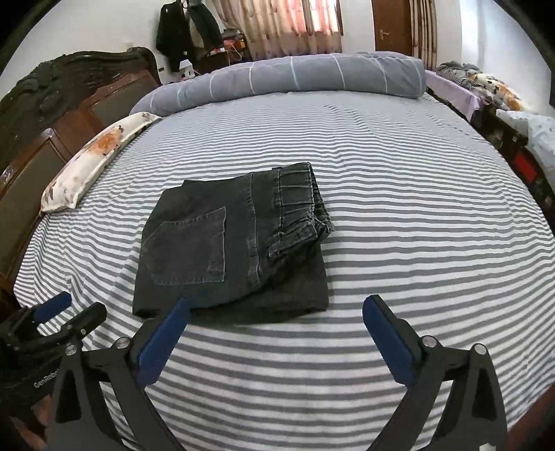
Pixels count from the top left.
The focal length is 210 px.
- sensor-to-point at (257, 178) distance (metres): 0.313
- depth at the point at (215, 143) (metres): 0.515
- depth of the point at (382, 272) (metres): 0.242
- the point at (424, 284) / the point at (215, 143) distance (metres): 0.550
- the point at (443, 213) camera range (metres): 0.285
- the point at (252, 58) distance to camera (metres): 2.275
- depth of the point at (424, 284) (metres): 0.220
